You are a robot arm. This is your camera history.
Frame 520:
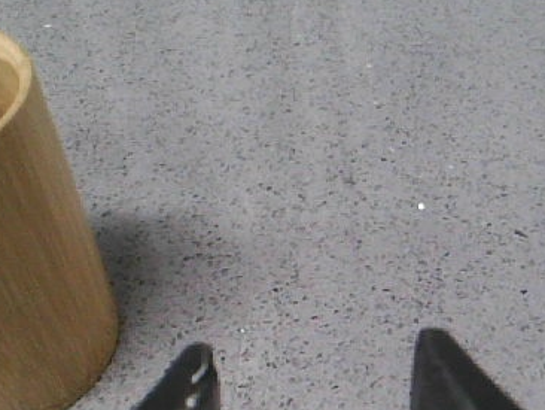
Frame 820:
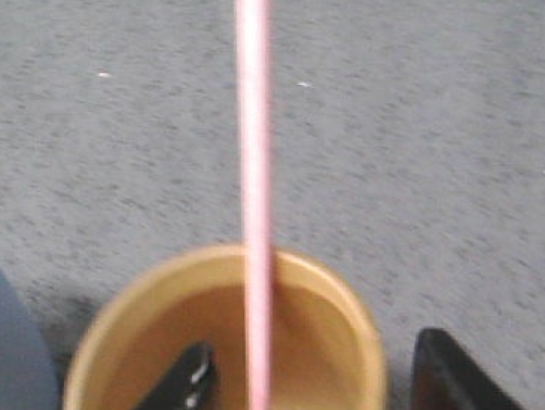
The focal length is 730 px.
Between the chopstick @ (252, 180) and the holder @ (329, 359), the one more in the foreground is the chopstick.
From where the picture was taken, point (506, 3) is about 457 millimetres away.
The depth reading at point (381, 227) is 367 millimetres.
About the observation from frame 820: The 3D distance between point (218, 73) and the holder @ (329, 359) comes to 253 millimetres.
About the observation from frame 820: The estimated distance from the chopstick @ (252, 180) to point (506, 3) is 324 millimetres.
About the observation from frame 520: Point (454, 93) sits 408 millimetres from the camera.
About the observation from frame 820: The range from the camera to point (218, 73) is 450 millimetres.
